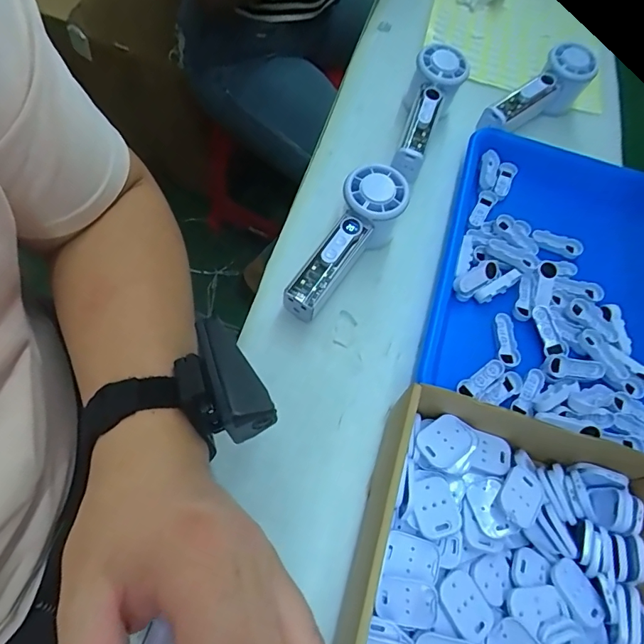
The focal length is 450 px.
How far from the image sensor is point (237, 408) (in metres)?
0.233

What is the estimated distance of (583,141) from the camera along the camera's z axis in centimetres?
61.9

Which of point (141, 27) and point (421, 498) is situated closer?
point (421, 498)

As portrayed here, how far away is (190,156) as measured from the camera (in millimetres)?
1280

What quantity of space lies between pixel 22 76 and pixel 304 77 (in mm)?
739

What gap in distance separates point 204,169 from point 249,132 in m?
0.416

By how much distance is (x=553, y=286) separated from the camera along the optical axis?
1.409 feet

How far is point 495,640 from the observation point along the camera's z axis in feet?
0.946

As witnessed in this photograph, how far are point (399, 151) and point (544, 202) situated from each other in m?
0.188

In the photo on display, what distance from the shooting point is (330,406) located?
37.0cm

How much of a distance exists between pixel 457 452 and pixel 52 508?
282mm

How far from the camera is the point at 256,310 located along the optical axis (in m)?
0.398

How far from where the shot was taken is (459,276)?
1.354 ft

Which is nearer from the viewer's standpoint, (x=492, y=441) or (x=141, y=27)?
(x=492, y=441)

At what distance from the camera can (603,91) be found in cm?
50.6

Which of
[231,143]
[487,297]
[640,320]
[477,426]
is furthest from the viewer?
[231,143]

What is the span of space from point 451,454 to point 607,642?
149 millimetres

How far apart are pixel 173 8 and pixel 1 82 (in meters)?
1.086

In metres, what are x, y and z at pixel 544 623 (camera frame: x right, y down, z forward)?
(0.141, 0.192, 0.290)

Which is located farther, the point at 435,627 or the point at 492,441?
the point at 492,441

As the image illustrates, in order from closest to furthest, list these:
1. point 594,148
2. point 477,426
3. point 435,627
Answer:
point 435,627 → point 477,426 → point 594,148

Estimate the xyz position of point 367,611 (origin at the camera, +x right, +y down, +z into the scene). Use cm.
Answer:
(2.9, 18.8, 29.4)

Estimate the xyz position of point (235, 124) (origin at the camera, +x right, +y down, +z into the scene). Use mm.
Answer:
(-173, -395, 911)
